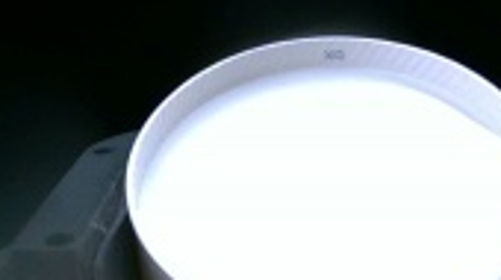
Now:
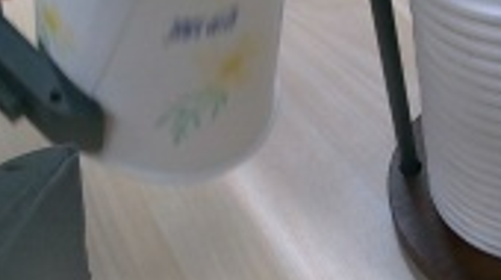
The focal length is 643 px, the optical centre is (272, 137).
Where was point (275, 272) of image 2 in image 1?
out of view
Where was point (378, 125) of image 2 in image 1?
out of view
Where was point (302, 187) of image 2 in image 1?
out of view
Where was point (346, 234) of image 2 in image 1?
out of view
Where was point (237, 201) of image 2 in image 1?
out of view
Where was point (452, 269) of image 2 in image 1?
out of view
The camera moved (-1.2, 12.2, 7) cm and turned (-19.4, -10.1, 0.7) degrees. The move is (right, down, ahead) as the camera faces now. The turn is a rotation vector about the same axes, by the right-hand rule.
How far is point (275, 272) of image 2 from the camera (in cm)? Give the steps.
Match in image 1: out of view, so can't triangulate
Estimated depth ≈ 24.3 cm
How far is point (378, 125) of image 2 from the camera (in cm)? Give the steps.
Match in image 1: out of view, so can't triangulate
Estimated depth ≈ 27.9 cm
